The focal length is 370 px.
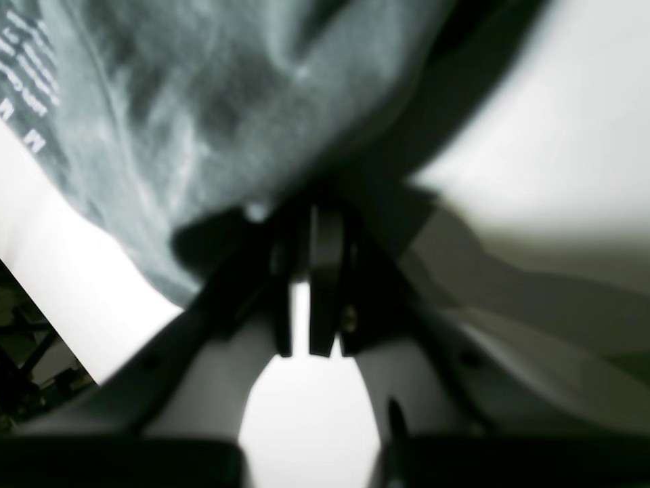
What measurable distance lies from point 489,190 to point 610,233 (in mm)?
22

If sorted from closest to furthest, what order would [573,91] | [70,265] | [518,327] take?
[573,91] < [518,327] < [70,265]

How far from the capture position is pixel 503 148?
0.239ft

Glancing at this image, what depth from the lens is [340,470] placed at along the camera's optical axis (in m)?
0.17

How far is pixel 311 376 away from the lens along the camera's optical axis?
0.15 meters

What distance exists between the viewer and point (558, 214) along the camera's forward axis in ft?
0.24

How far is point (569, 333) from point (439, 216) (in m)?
0.04

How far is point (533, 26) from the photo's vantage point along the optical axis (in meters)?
0.06

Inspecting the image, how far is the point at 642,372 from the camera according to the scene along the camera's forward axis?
0.07 meters

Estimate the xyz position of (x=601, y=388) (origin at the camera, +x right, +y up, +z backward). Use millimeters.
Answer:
(61, -32, -81)

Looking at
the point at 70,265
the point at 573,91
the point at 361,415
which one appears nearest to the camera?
the point at 573,91

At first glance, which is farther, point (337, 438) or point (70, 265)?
point (70, 265)

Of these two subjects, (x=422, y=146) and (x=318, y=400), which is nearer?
(x=422, y=146)

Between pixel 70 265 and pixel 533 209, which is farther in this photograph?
pixel 70 265

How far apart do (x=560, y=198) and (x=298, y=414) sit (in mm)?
148

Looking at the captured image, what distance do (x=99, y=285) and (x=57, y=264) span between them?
10.2cm

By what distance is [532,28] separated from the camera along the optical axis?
0.06 m

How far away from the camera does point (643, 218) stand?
6.5 centimetres

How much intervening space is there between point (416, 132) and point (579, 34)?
0.03m

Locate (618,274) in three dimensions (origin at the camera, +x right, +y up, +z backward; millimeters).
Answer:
(55, -6, -70)

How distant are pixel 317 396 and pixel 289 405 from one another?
0.089 ft

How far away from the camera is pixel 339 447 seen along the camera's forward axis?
0.16m

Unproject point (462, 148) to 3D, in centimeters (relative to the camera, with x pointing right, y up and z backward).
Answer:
(2.8, 2.0, -7.7)
